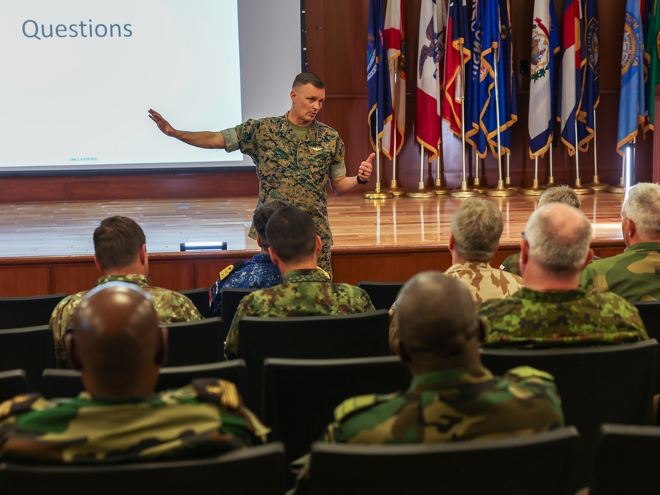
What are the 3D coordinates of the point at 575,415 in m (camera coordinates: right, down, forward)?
(0.63, 0.43, 4.31)

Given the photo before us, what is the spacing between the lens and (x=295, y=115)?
9.36 metres

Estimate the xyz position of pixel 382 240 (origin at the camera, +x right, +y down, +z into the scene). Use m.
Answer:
(0.34, -0.05, 10.68)

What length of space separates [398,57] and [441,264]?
5.90 m

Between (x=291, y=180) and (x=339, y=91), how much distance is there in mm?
7039

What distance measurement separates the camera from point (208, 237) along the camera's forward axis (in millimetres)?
11346

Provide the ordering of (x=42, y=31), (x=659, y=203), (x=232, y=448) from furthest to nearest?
(x=42, y=31) → (x=659, y=203) → (x=232, y=448)

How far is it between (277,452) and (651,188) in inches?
143

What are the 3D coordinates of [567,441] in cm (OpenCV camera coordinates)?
(43, 35, 299)

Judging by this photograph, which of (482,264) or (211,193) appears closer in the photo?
(482,264)

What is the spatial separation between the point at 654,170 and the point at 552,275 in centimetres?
732

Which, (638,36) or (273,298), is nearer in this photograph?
(273,298)

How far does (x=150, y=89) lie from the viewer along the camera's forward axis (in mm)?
14020

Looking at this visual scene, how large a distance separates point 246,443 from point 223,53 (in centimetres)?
1099

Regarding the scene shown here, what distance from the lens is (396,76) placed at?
1599cm

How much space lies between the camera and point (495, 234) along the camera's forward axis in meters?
5.66

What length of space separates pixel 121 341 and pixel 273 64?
10942 millimetres

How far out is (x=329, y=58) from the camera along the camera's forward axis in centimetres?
1627

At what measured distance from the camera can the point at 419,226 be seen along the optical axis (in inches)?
466

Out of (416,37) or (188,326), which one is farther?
(416,37)

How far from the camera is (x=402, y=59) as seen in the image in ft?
52.3

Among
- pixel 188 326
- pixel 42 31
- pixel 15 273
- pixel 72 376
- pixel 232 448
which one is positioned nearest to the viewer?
pixel 232 448

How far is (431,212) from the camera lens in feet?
44.2
